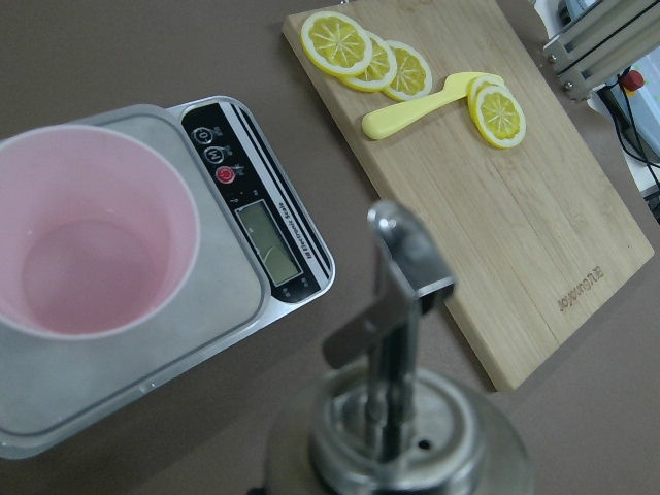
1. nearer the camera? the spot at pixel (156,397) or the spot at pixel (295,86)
The spot at pixel (156,397).
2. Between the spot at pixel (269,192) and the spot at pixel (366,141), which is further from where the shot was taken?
The spot at pixel (366,141).
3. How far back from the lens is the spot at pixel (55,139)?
Approx. 0.169 metres.
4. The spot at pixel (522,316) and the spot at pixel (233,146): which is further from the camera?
The spot at pixel (522,316).
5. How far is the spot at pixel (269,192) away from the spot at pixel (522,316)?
Approx. 0.216 metres.
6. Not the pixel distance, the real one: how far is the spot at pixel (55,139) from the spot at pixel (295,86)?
Approx. 0.227 metres.
